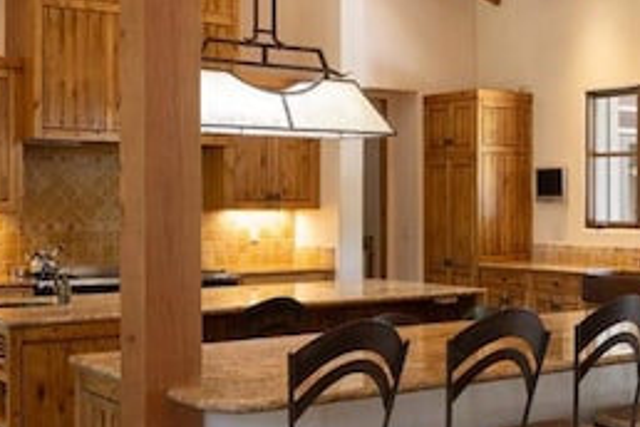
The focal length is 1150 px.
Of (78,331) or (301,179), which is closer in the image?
(78,331)

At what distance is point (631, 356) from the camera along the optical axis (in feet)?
14.8

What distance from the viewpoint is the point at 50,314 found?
5390 millimetres

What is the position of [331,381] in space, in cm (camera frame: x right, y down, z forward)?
(4, 49, 348)

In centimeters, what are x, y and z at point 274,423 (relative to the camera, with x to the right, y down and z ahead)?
(-15, 70, 399)

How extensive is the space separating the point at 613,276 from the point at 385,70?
3.03 m

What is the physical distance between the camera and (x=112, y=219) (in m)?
8.82

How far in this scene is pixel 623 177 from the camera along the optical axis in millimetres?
9375

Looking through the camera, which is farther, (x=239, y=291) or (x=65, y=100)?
(x=65, y=100)

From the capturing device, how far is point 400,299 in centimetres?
668

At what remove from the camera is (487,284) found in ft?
32.4

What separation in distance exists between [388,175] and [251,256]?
1.89m

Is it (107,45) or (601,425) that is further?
(107,45)

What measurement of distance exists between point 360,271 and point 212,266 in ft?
3.90

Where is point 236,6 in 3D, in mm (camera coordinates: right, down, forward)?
(-639, -1597, 8809)

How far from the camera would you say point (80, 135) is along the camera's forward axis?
319 inches

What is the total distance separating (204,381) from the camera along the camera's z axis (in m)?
3.86

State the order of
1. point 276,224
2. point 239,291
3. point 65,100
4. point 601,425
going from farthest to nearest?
point 276,224 → point 65,100 → point 239,291 → point 601,425

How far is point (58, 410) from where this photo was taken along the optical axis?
17.4ft

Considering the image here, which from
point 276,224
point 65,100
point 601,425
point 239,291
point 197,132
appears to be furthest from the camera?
point 276,224

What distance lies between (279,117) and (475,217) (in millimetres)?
4792

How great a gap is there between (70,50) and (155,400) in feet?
15.7

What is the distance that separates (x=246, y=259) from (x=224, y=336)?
3.50 metres
